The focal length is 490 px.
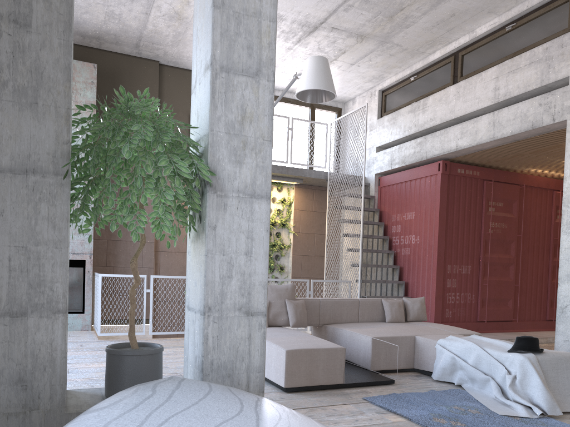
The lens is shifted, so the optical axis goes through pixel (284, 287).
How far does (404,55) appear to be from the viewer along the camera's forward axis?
8.86 m

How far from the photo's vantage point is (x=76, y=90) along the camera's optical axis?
814 cm

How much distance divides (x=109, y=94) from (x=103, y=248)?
2874 mm

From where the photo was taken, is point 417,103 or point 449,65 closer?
point 449,65

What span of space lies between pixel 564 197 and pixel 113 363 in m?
6.05

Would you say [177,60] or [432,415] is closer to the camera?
[432,415]

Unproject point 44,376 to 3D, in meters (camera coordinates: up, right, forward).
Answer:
(-0.47, -1.26, 2.56)

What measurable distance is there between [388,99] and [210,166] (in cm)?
826

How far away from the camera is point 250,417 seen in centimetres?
206

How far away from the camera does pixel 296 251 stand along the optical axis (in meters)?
10.9

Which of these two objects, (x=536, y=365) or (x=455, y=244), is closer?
(x=536, y=365)

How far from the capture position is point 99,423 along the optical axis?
1.89 m

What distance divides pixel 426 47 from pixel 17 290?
8269 millimetres

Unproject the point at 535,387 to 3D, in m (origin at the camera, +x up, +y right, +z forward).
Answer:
(-0.88, 2.19, 4.27)

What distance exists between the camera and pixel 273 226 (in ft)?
35.6

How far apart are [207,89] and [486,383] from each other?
3.71 m

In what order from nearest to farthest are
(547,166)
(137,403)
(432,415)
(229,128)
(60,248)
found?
(137,403) < (60,248) < (229,128) < (432,415) < (547,166)

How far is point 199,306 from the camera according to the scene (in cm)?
300

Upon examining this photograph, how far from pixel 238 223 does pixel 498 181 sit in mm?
7769

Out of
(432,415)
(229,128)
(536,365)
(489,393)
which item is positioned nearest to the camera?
(229,128)

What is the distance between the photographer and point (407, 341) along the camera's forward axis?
5.74 metres

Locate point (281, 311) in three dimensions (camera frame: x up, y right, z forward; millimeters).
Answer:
(-308, -45, 6082)

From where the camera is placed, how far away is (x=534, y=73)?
681 cm
